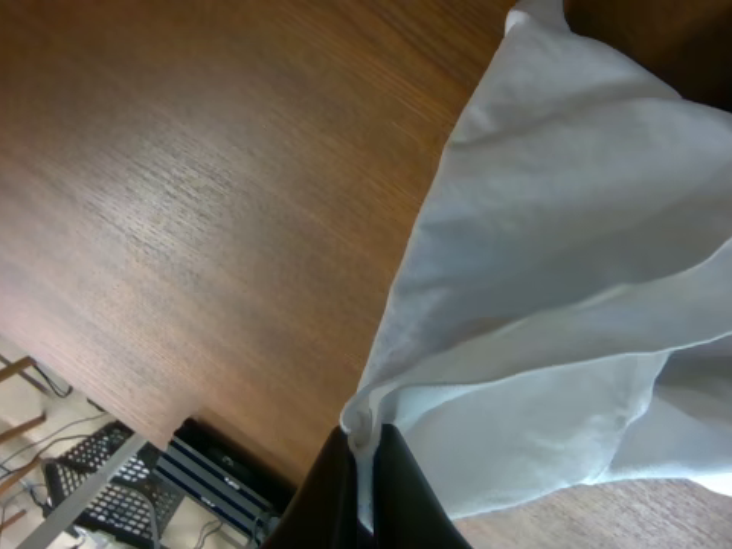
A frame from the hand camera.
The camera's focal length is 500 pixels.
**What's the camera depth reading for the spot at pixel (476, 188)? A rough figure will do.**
0.23 meters

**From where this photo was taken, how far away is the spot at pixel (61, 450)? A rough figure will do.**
2.01 meters

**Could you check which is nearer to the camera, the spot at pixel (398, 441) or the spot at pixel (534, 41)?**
The spot at pixel (398, 441)

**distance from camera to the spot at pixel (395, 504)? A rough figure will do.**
0.06 meters

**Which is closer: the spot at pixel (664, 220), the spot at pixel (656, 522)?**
The spot at pixel (664, 220)

